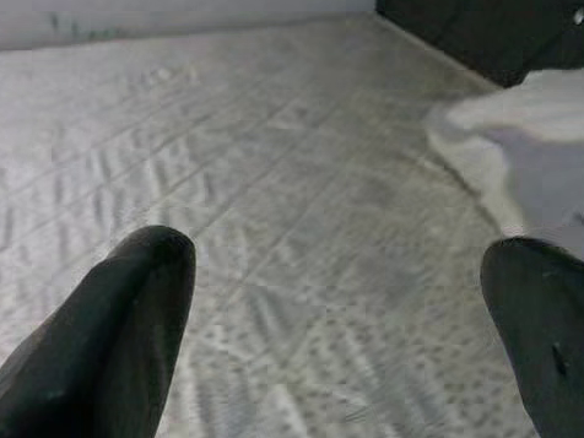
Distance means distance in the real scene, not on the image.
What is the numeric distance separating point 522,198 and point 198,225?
418mm

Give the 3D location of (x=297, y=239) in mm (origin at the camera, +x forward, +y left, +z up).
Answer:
(646, -7, -28)

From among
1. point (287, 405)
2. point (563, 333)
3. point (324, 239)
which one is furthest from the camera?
point (324, 239)

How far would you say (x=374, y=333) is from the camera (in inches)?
20.51

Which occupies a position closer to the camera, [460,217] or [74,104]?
[460,217]

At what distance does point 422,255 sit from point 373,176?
19.0 centimetres

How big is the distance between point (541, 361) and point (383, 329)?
459 mm

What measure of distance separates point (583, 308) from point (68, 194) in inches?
29.64

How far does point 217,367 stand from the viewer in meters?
0.489

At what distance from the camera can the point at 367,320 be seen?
535 mm

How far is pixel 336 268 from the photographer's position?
60.2cm

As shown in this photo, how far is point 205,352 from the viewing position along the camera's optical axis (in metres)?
0.502

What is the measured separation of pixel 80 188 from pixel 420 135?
0.563 m

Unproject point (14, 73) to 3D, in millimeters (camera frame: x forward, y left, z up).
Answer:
(1100, 603, 317)

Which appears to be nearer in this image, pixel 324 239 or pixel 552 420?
pixel 552 420

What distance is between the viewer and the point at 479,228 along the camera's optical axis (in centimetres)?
67.0

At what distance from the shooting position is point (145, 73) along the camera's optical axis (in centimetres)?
109.7

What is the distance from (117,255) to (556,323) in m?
0.073

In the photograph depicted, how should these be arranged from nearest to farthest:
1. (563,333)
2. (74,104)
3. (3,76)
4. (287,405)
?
(563,333) < (287,405) < (74,104) < (3,76)

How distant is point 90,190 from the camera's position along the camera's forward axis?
73.5 cm

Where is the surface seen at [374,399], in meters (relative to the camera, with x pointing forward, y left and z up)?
(0.458, -0.077, -0.169)

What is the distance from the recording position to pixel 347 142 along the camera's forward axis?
851 mm

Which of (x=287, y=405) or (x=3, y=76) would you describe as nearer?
(x=287, y=405)
